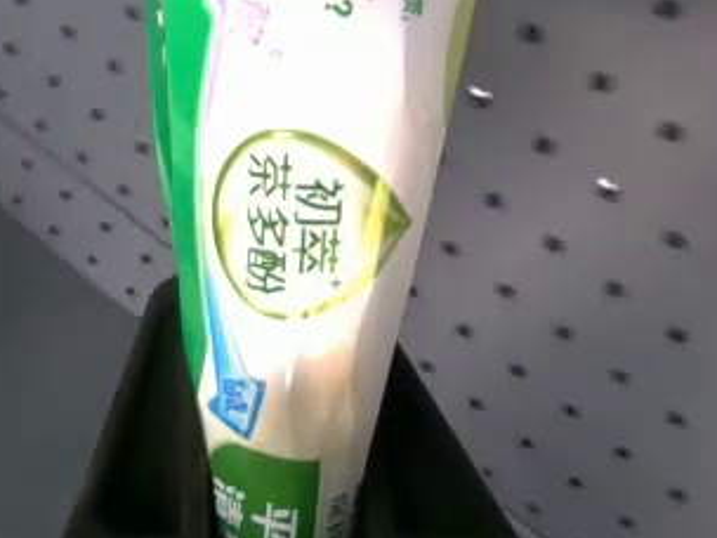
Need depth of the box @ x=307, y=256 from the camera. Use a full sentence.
From the viewpoint of this photo, the box @ x=307, y=256 is 0.066 meters away.
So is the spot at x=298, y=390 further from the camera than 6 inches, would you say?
Nope.
